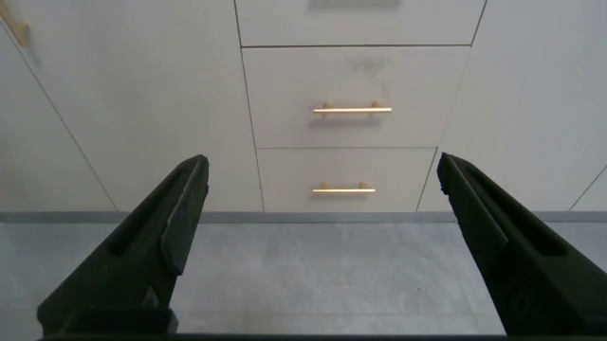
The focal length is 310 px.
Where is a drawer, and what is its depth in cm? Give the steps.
Pixel: (391, 169)
Endpoints: (261, 180), (425, 180)
Size in pixels = 425 - 261 = 164 px
Real size ≈ 38.7 cm
Distance from the camera = focal length × real size / size in pixels = 310 × 38.7 / 164 = 73.2 cm
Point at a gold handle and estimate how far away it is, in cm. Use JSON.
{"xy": [363, 188], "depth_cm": 74.7}
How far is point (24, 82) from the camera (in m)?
0.56
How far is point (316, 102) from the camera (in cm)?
58.1
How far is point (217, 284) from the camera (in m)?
0.73
